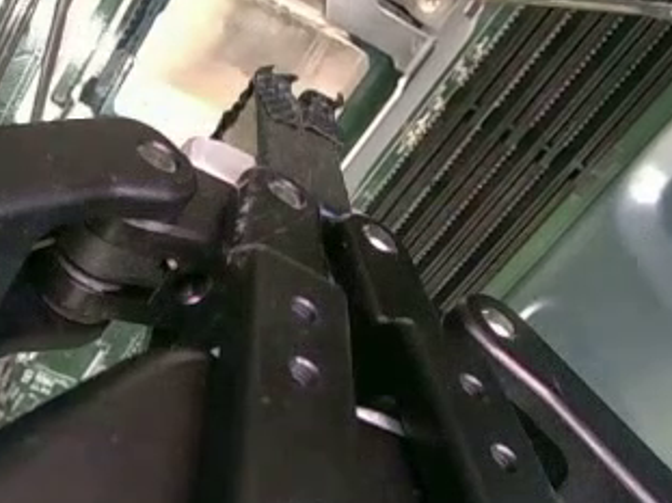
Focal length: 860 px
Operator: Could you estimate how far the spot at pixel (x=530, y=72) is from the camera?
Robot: The spot at pixel (x=530, y=72) appears at a camera distance of 18.8 centimeters.
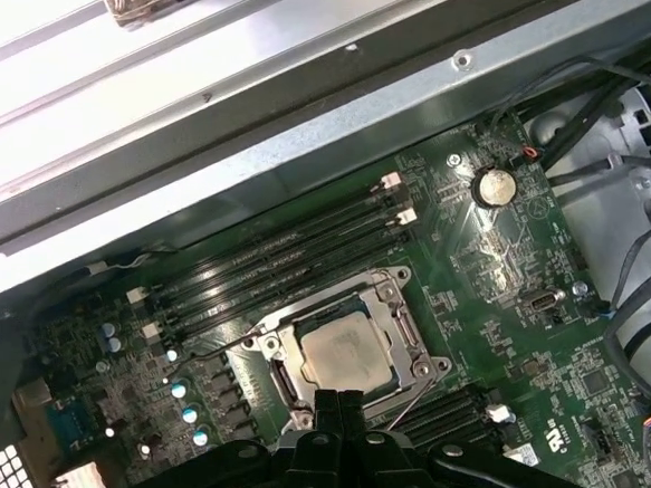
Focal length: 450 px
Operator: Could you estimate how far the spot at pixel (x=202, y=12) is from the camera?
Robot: The spot at pixel (x=202, y=12) appears at a camera distance of 27.0 centimeters.
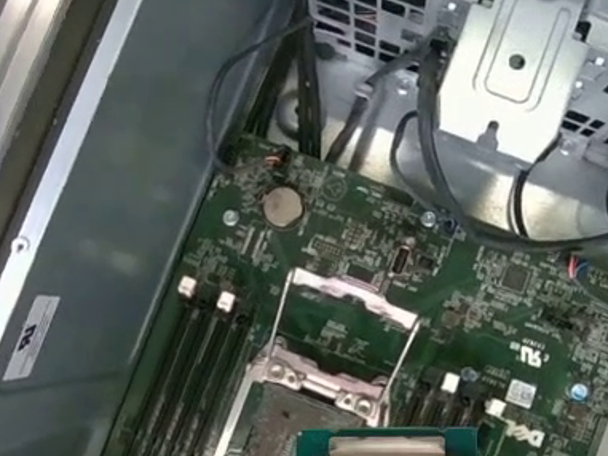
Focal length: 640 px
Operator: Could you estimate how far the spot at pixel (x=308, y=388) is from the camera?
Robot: The spot at pixel (x=308, y=388) appears at a camera distance of 30.6 centimeters.
